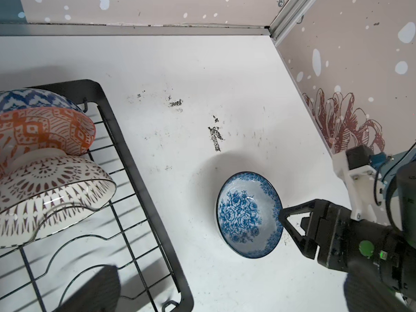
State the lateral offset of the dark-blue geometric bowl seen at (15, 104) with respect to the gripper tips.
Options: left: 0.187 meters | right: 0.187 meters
left: 0.187 meters
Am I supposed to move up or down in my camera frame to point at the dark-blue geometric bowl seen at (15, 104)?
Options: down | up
up
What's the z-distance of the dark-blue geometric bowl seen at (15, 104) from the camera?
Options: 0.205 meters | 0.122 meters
0.205 meters
